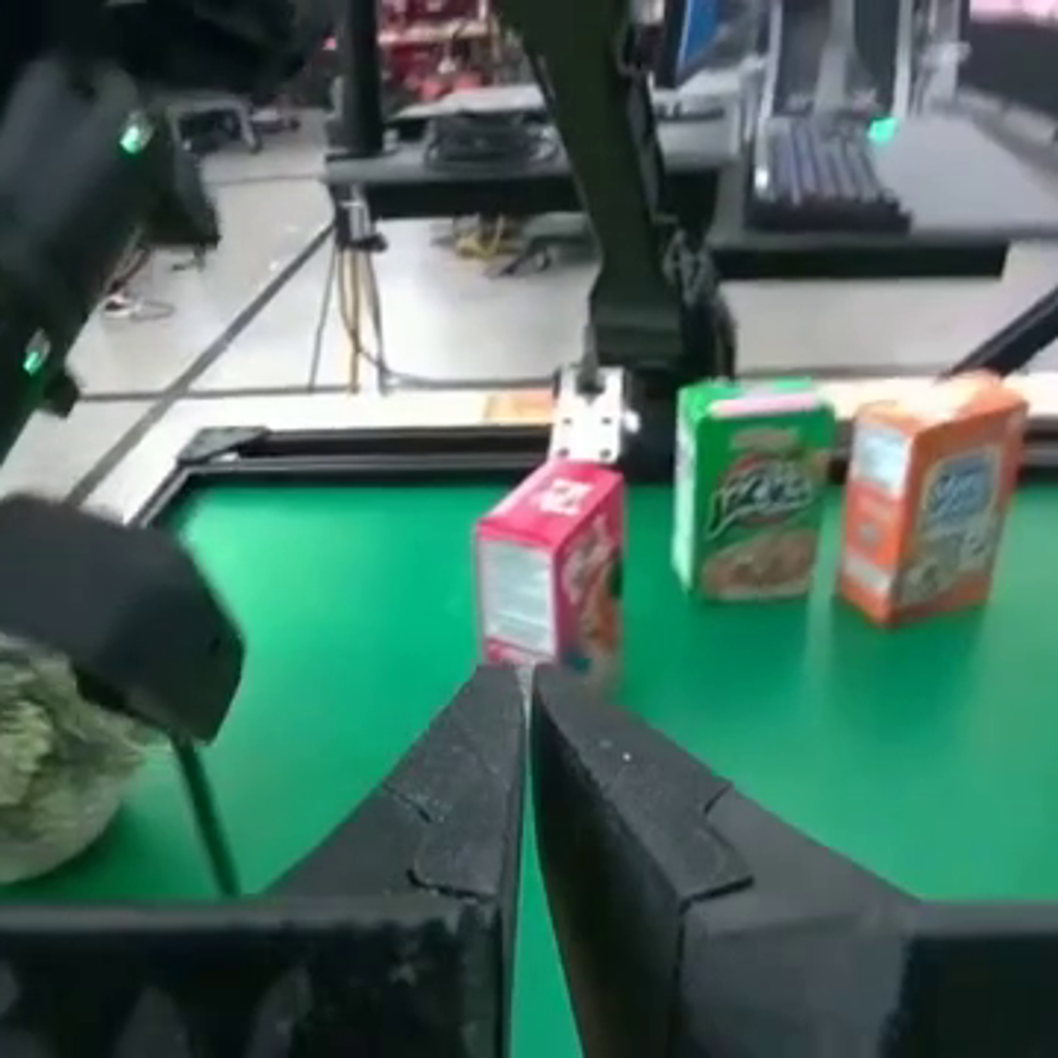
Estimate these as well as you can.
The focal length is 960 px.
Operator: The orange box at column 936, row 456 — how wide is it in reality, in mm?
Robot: 82
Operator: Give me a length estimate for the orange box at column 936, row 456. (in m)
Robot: 0.128
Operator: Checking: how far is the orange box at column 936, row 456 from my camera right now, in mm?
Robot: 471
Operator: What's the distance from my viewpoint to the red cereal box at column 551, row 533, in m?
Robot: 0.411
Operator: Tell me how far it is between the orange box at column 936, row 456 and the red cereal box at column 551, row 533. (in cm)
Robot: 21.1
